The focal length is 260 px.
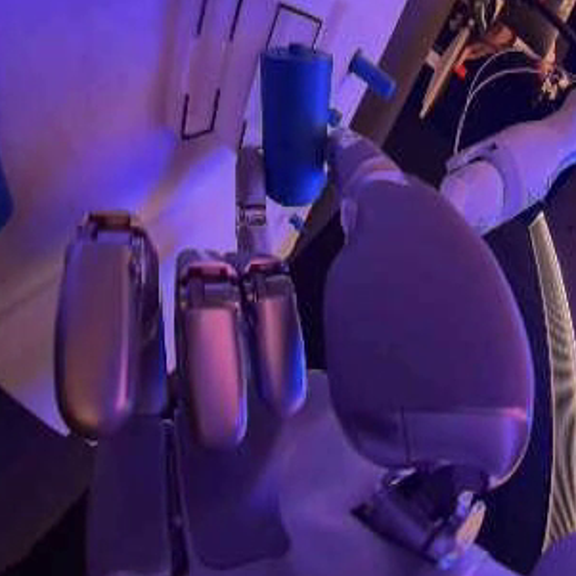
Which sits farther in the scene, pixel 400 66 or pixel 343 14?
pixel 400 66

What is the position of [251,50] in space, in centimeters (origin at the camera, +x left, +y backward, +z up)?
(2.1, -10.9, 9.7)

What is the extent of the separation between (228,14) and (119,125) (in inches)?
2.41

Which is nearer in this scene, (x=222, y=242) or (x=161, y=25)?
(x=161, y=25)

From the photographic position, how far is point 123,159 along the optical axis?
94mm

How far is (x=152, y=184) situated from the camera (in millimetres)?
118

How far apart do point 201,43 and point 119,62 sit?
0.124 feet

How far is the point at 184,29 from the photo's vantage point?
0.076 metres

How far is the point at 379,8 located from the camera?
0.172 meters

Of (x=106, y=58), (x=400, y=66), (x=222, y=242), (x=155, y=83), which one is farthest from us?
(x=400, y=66)

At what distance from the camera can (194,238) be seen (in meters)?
0.181

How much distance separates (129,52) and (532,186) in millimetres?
481

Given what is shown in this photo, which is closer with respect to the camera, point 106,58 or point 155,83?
point 106,58

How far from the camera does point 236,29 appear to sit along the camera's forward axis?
0.094 meters

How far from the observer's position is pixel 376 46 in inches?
8.55

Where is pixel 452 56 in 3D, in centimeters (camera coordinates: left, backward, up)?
(-98.0, -106.1, 105.9)

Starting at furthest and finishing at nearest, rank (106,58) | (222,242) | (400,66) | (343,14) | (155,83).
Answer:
(400,66) > (222,242) > (343,14) > (155,83) > (106,58)

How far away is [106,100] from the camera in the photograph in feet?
0.234

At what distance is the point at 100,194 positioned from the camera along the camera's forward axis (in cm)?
9.4

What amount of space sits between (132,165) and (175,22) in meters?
0.054

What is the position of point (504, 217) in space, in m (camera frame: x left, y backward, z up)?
(-0.334, -0.307, 0.073)
